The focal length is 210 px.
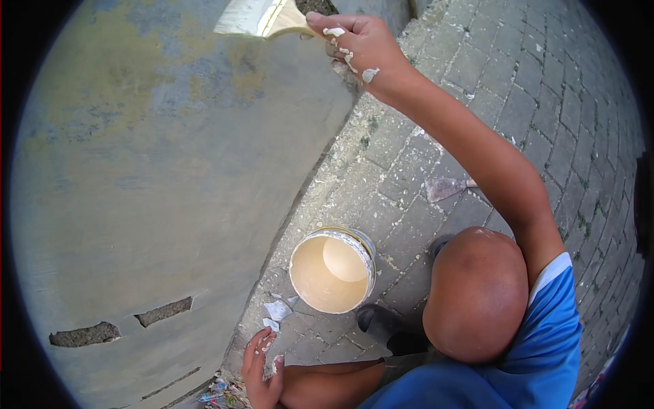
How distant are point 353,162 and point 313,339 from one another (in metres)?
0.66

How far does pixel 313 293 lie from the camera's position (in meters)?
0.52

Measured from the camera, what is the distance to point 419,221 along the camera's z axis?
540 mm

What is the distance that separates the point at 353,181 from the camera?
2.028ft

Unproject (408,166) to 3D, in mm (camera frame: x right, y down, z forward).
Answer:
(217, -106, 550)

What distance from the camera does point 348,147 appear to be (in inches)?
23.99

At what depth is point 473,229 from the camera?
0.18 m

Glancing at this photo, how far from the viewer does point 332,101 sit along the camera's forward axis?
0.49 m

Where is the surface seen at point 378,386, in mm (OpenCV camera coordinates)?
(94, 359, 291)

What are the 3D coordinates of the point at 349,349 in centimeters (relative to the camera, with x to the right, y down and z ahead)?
(6.6, 52.4, 62.6)

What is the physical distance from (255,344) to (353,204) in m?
0.46

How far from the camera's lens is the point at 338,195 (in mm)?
637

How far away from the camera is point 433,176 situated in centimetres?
52.3

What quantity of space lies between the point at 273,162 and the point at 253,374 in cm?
41.8

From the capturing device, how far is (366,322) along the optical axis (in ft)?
1.94

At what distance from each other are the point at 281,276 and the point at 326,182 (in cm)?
37.4
